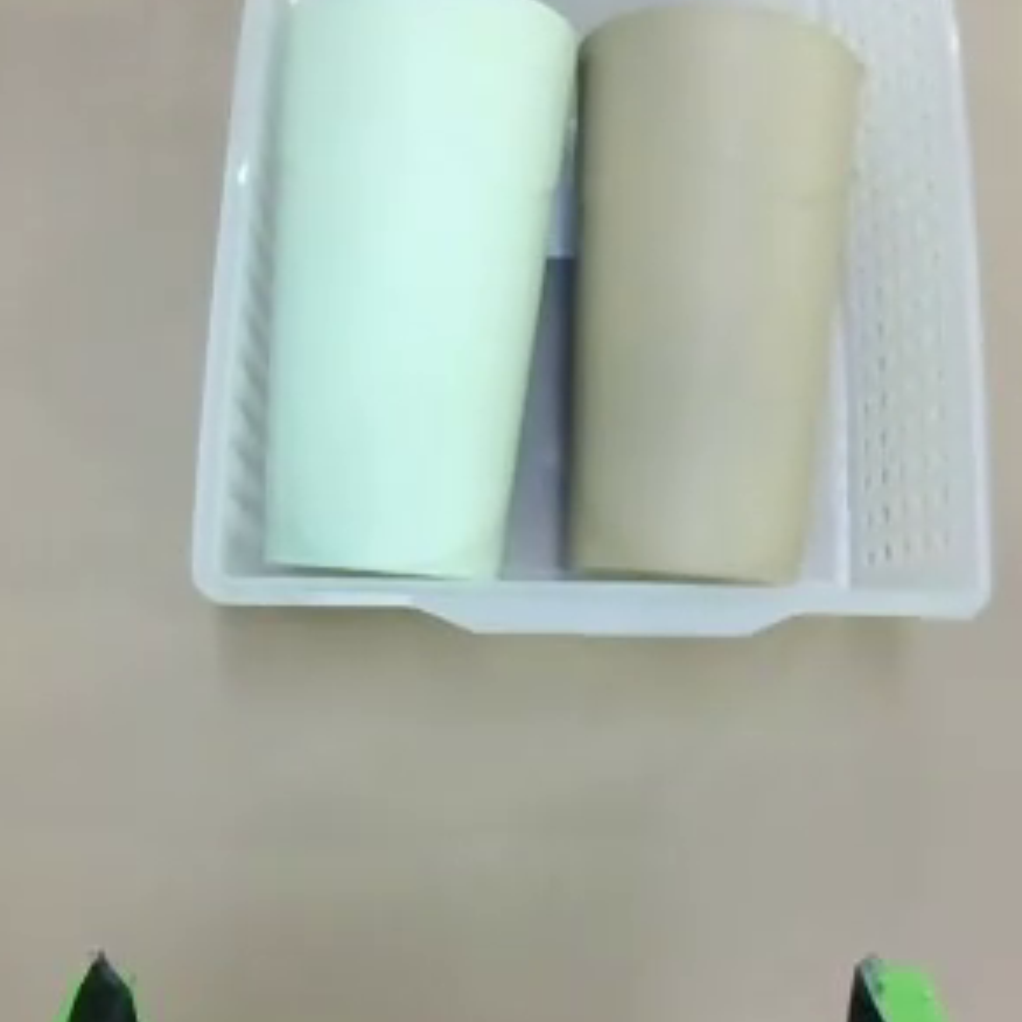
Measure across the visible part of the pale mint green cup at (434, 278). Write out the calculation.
Physical span ~ 7.1 cm
Endpoints: (273, 259), (541, 292)
Span in the image = sqrt((541 - 273)**2 + (292 - 259)**2) = 270 px
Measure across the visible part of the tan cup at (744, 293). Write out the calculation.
Physical span ~ 7.2 cm
Endpoints: (580, 290), (839, 296)
Span in the image = sqrt((839 - 580)**2 + (296 - 290)**2) = 259 px
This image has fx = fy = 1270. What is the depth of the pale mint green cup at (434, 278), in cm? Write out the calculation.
Depth = focal length * physical span / span in the image = 1270 * 7.1 / 270 = 33.4 cm
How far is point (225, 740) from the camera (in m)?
0.371
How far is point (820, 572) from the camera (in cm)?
39.1
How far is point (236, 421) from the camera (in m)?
0.318
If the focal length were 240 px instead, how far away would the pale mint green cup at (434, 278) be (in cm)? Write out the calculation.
Depth = focal length * physical span / span in the image = 240 * 7.1 / 270 = 6.3 cm
